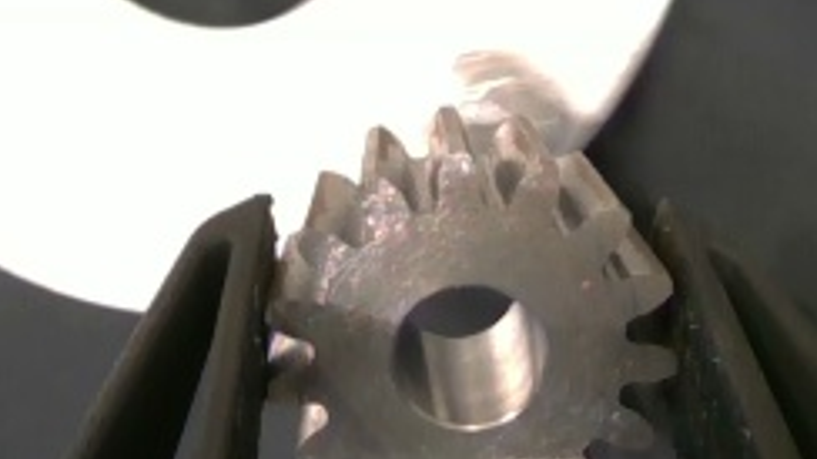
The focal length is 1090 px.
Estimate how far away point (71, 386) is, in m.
0.179
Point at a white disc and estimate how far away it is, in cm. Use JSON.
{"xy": [68, 122], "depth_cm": 16.4}
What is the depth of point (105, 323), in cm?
17.7
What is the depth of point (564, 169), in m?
0.109
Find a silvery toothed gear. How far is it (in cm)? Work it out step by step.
Location: (470, 269)
Endpoints: (284, 335), (658, 307)
Apparent span = √((658 − 284)² + (335 − 307)²) = 375 px
Real span ≈ 3.7 cm
Depth = focal length × real span ÷ apparent span = 1090 × 3.7 ÷ 375 = 10.8 cm
